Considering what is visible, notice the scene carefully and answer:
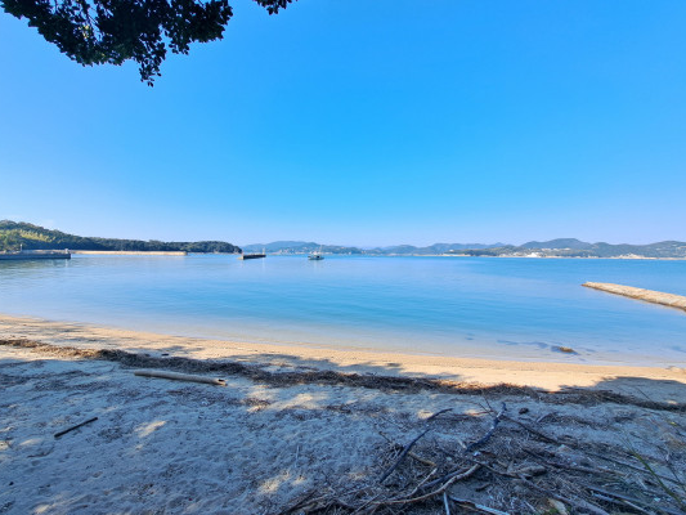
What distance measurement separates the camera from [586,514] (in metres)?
2.40

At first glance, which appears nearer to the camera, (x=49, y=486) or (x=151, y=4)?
(x=49, y=486)

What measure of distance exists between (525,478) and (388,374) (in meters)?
4.27

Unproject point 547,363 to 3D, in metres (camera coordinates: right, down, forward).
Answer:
(5.96, 3.16, 8.99)

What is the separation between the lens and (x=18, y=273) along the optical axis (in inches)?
1261

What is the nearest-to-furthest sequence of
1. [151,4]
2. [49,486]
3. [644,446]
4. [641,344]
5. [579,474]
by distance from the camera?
1. [49,486]
2. [579,474]
3. [644,446]
4. [151,4]
5. [641,344]

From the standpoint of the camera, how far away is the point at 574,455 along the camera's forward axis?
3278mm

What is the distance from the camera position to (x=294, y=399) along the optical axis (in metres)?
4.73

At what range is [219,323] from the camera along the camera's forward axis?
1270 cm

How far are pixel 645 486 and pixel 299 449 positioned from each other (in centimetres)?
322

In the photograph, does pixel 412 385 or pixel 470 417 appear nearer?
pixel 470 417

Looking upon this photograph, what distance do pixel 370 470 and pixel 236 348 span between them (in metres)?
6.98

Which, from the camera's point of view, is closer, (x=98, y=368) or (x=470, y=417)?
(x=470, y=417)

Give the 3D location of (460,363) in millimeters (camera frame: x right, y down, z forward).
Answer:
(3242, 3019, 8443)

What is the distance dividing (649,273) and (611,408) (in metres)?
75.2

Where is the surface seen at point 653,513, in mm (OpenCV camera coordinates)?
(2307, 1923, 2338)

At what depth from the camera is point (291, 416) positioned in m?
4.11

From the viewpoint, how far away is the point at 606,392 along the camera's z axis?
5743 mm

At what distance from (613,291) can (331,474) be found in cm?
3534

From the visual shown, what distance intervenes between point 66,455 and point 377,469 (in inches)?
130

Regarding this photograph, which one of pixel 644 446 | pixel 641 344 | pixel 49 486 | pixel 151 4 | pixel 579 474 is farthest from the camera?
pixel 641 344

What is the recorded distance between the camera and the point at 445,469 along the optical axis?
9.72ft

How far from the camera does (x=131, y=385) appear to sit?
4.83 m
